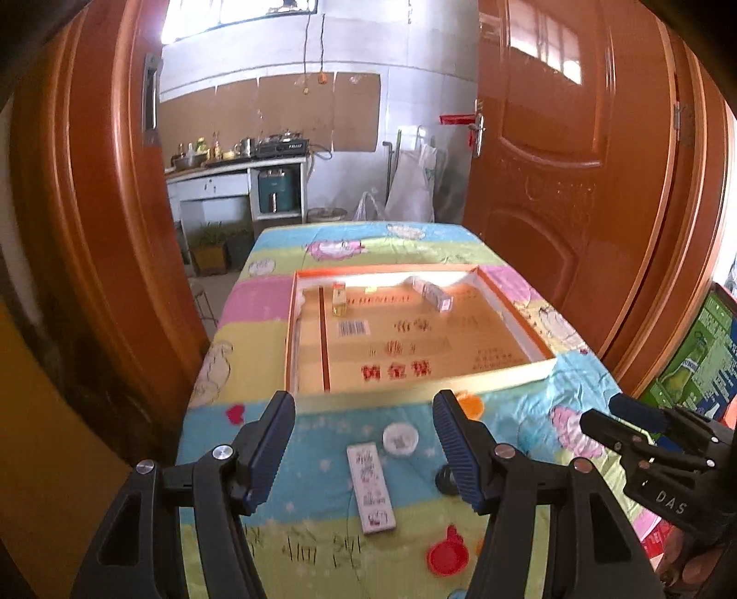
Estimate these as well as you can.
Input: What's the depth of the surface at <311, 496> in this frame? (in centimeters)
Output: 18.9 centimeters
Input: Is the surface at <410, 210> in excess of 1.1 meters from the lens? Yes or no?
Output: yes
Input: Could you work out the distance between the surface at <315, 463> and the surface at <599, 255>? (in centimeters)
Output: 73.0 centimeters
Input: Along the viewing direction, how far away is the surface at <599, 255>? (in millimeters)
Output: 499 millimeters
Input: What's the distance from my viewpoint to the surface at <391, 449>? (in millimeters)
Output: 219 millimeters
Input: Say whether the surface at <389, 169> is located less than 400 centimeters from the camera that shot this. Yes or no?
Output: yes
